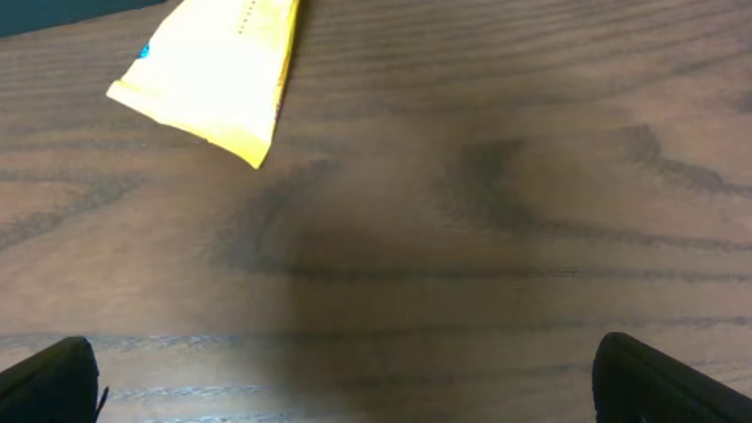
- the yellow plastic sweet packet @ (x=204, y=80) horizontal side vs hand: left
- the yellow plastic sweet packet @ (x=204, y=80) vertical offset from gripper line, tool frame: up 2.6 centimetres
